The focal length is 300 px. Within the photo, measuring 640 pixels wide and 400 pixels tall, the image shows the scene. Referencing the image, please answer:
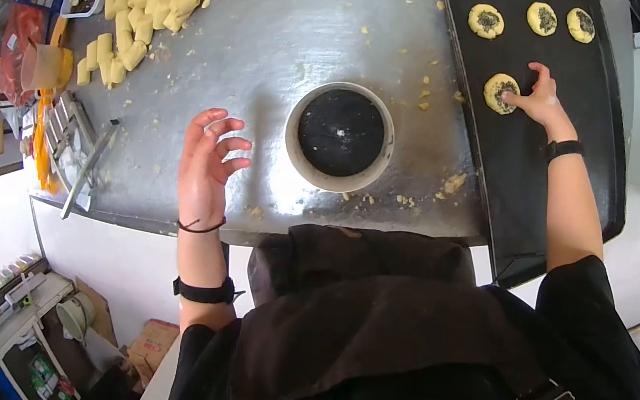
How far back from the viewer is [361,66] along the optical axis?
465mm

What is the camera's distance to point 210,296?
349 millimetres

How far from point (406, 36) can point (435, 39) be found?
0.168 ft

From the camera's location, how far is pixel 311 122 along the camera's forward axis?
1.584 feet

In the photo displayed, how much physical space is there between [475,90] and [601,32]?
37.2 centimetres

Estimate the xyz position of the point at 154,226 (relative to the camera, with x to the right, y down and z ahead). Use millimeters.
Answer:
(-368, 64, 591)

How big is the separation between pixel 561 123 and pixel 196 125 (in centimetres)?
50.6

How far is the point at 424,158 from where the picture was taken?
50.5 centimetres

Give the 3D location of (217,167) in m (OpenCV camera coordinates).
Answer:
(-0.126, -0.036, 0.351)

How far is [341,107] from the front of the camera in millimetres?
476

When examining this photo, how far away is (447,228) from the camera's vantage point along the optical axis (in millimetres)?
527

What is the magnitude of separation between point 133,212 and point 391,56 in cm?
62.1

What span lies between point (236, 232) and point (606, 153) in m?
0.805

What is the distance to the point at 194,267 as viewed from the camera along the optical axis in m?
0.338

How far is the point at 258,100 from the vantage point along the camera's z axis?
496mm

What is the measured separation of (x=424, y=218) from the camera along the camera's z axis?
0.527 m

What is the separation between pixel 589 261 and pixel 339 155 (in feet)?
1.311

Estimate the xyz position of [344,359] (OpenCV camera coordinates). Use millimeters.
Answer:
(10, 109, 188)
